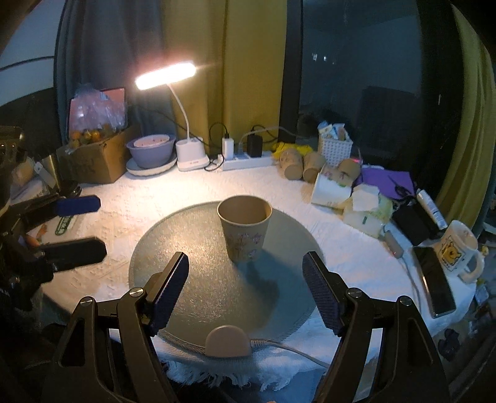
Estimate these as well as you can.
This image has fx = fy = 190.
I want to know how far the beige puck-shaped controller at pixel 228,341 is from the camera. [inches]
6.7
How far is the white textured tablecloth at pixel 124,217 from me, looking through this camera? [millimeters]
358
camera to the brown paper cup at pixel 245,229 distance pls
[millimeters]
229
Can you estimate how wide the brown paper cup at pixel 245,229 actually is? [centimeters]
6.2
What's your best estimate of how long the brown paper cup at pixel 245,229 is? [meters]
0.087
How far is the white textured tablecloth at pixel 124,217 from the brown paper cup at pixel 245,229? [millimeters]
295
